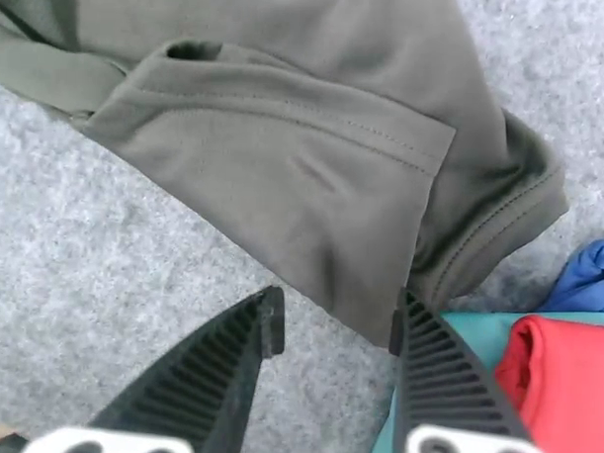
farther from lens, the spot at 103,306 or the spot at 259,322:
the spot at 103,306
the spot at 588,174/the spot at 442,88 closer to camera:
the spot at 442,88
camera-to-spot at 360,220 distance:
178 millimetres
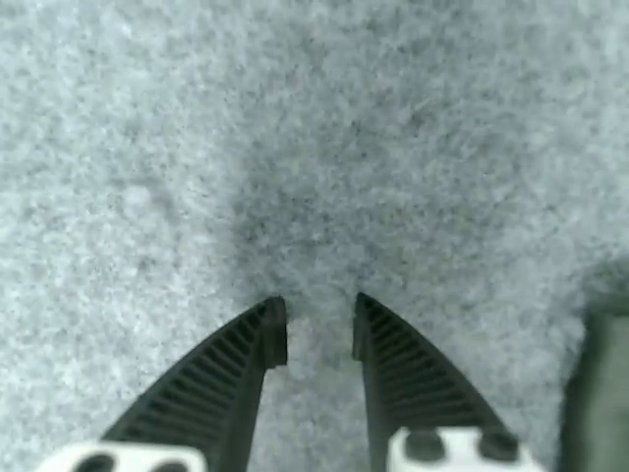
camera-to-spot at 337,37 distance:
103 millimetres
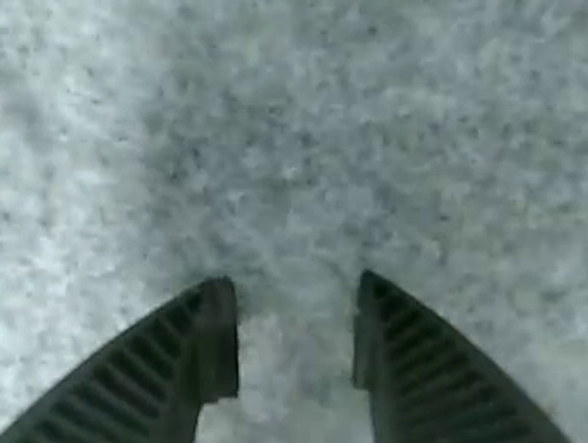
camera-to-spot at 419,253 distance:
122 millimetres
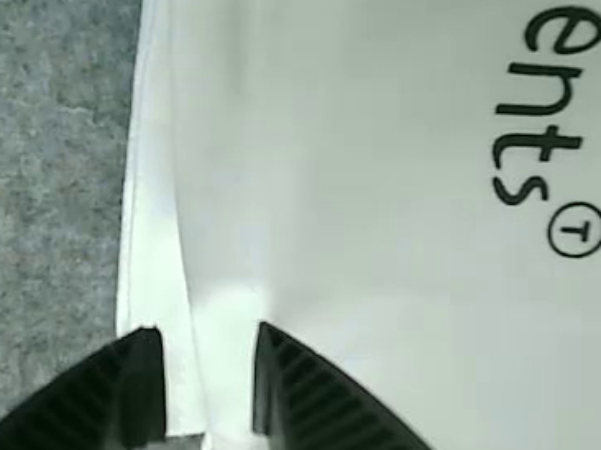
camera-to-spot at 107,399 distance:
105 millimetres
